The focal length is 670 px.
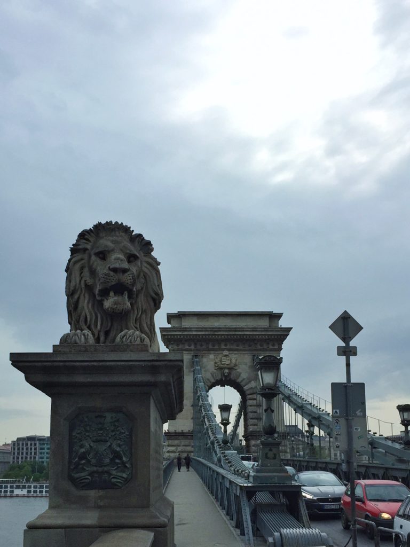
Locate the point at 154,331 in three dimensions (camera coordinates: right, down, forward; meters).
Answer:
(-0.44, 0.51, 5.90)

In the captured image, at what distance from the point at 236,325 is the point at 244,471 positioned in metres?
42.4

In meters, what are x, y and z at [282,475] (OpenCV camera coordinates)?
(1.18, 3.06, 10.19)

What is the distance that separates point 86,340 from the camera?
513cm

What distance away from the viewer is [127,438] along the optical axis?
16.1 feet

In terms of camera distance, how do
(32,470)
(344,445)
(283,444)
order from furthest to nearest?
(32,470) → (283,444) → (344,445)

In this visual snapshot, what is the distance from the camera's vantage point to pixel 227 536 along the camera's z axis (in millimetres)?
8883

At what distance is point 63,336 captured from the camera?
16.9ft

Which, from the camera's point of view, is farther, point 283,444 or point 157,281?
point 283,444

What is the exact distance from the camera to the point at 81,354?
16.0ft

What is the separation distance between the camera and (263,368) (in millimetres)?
11352

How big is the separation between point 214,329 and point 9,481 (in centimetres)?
2278

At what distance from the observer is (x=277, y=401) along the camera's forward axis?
5384cm

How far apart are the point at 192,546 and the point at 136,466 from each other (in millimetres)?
2962

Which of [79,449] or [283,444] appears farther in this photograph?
[283,444]

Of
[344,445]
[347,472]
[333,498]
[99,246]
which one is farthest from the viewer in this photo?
[347,472]

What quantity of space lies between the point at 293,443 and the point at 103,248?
5728 centimetres

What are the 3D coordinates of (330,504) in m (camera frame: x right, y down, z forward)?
(2.97, 5.45, 15.83)

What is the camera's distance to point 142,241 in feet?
19.3

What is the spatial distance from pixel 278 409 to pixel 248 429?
2.87m

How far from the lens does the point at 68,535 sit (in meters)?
4.57

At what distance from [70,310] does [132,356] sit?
1.02 m

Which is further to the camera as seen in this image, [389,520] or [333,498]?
[333,498]
